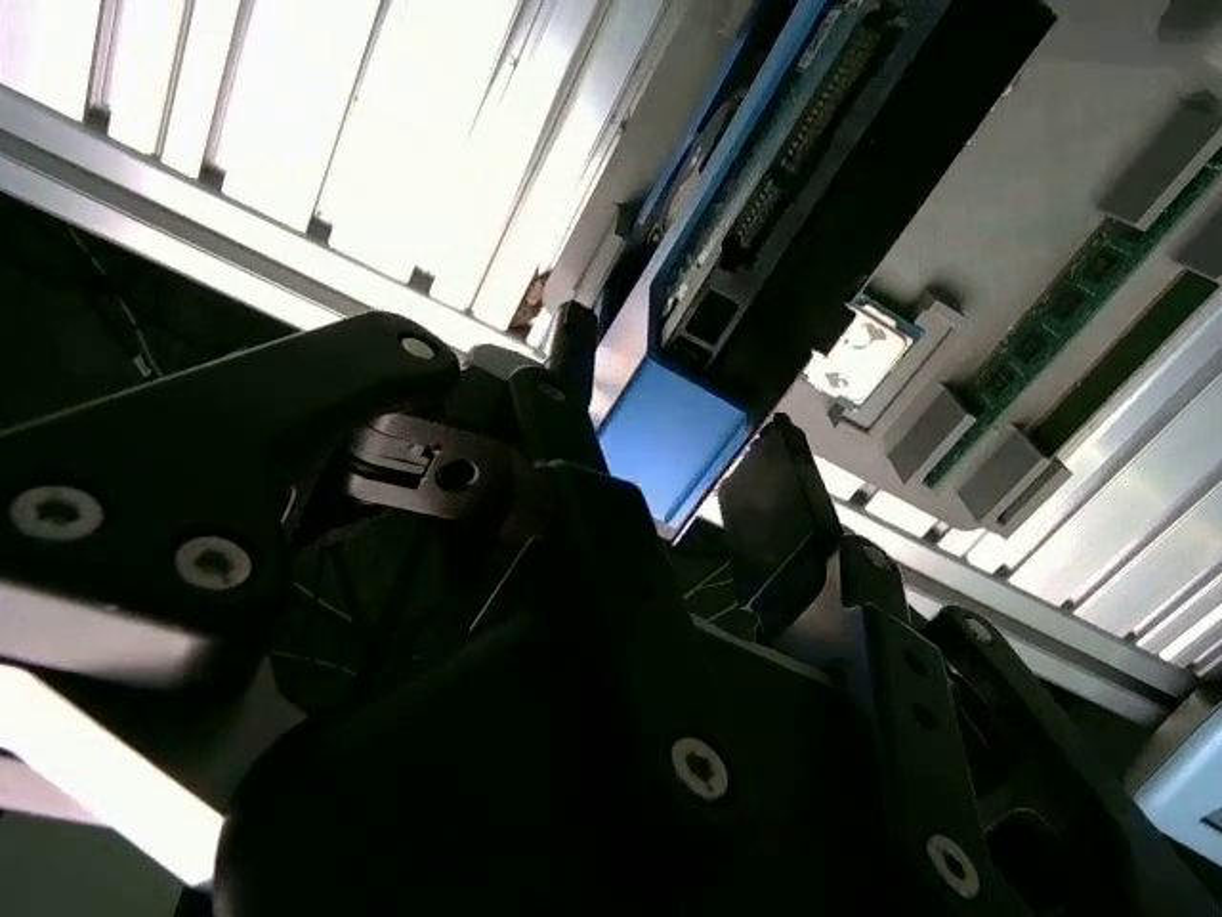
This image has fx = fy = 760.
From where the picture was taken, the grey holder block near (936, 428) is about 0.276 meters away.
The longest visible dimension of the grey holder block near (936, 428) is 0.033 meters.
